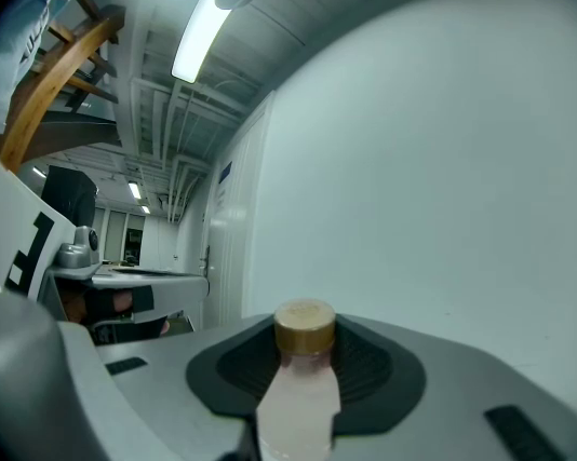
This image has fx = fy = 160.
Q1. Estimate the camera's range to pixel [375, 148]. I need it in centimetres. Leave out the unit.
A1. 32.8

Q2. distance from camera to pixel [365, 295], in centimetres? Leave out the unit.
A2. 31.0

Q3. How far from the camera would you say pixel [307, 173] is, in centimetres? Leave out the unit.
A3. 49.6

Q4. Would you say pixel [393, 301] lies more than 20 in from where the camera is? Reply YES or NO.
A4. NO.

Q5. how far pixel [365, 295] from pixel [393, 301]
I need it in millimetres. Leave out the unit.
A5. 62

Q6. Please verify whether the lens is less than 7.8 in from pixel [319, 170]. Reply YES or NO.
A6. NO.

